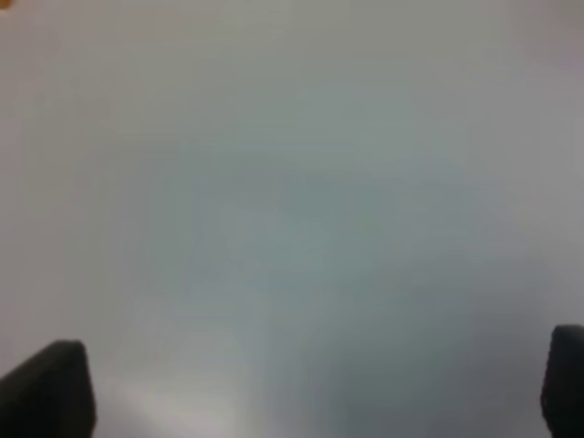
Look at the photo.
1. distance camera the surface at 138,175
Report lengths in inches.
About 14 inches.
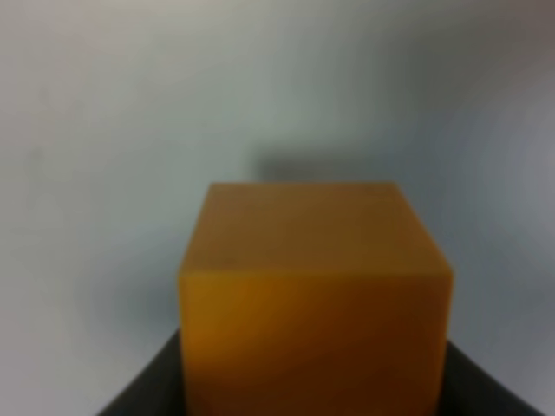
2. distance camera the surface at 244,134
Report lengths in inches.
About 6 inches.
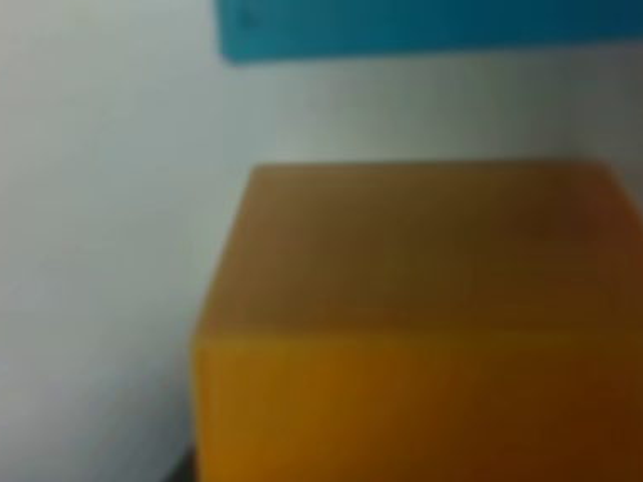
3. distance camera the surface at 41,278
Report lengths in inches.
About 5 inches.
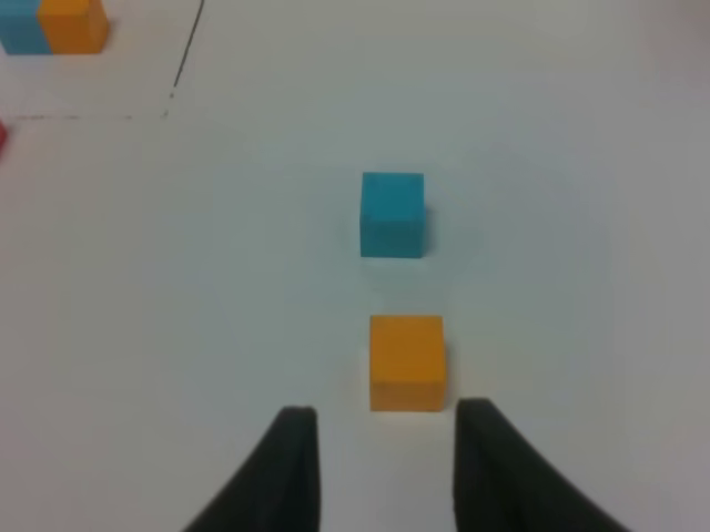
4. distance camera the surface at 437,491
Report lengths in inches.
About 14 inches.
